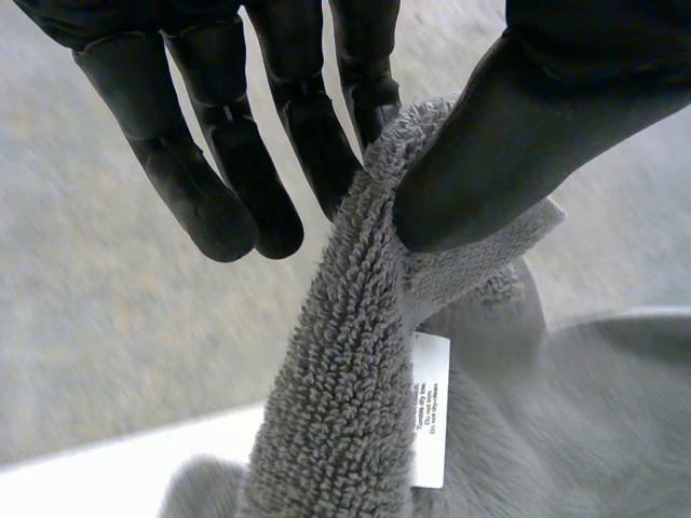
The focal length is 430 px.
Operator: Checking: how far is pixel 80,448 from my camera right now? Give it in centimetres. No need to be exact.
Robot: Roughly 51 cm.
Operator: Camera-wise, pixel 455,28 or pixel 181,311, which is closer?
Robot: Pixel 181,311.
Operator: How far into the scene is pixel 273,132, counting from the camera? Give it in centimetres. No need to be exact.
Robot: Roughly 61 cm.
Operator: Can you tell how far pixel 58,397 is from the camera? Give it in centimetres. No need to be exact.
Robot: Roughly 50 cm.
